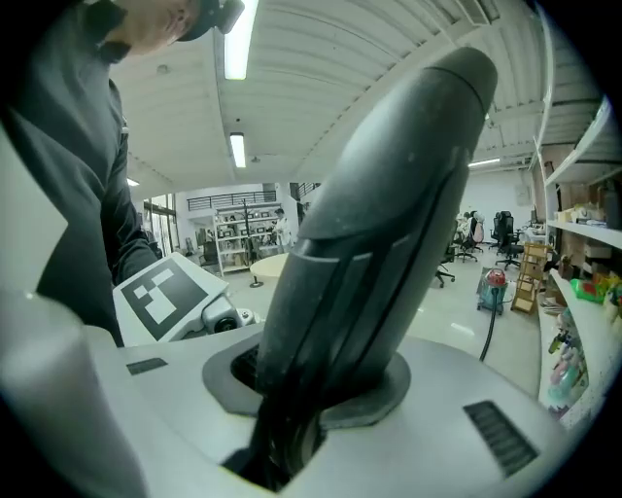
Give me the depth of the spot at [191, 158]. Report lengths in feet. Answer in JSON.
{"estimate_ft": 7.8}
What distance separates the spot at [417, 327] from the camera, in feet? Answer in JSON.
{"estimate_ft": 3.9}
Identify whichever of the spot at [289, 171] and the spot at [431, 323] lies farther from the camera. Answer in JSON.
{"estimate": "spot at [289, 171]"}
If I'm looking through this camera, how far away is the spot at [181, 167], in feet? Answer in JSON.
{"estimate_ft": 8.4}
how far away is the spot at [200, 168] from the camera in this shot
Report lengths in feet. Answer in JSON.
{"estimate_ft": 9.5}
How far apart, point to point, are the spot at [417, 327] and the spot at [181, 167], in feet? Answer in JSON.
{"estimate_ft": 16.7}
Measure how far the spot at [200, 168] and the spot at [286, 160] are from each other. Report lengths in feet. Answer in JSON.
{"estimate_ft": 7.1}
